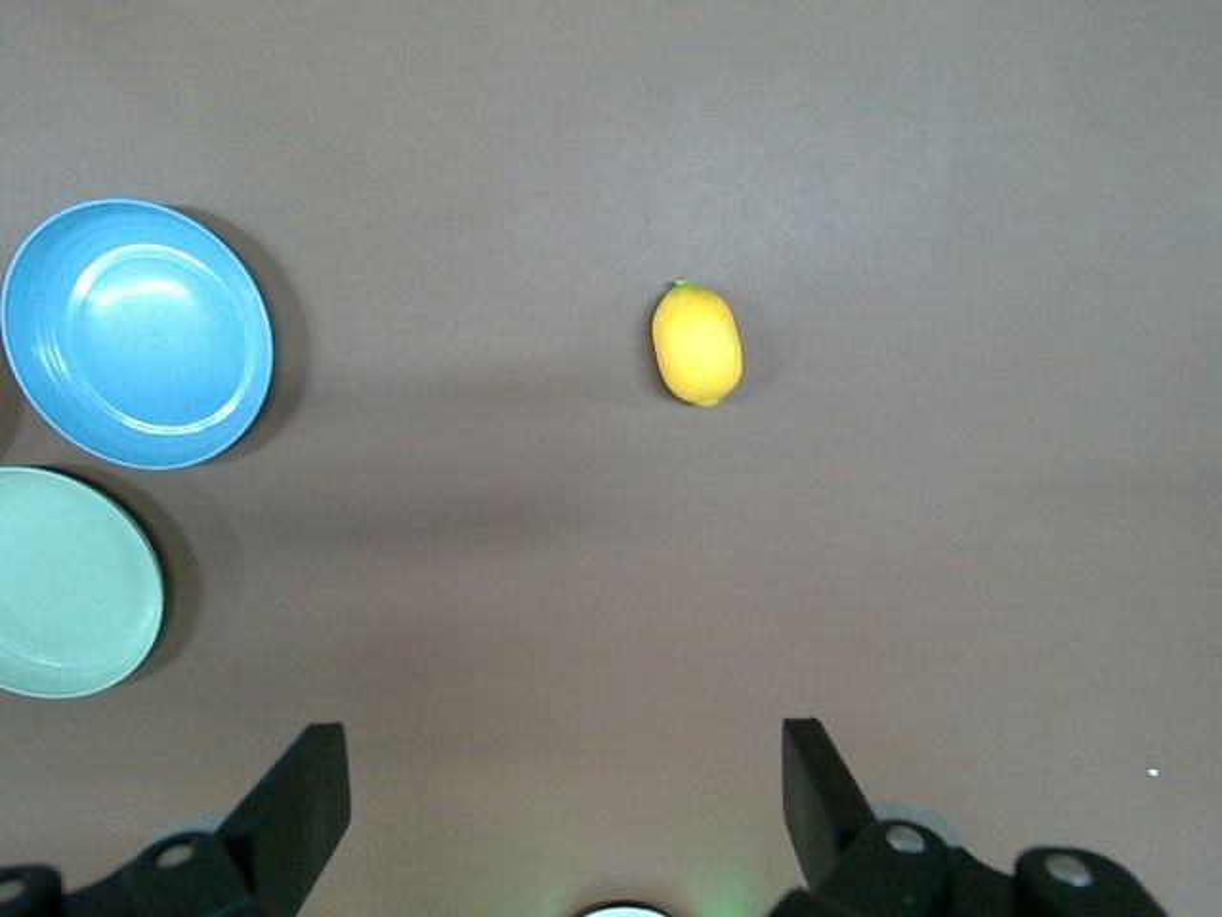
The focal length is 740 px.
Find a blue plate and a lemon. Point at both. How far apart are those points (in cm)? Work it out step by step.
Blue plate: pixel (138, 329), depth ≈ 55.9 cm
Lemon: pixel (697, 348), depth ≈ 51.3 cm
Difference across the image ≈ 42.2 cm
Depth difference = 55.9 - 51.3 = 4.6 cm
Total distance = √(difference across the image² + depth difference²) = √(42.2² + 4.6²) = 42.4 cm
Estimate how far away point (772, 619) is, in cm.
61.4
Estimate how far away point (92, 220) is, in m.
0.537
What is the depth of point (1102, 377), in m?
0.567
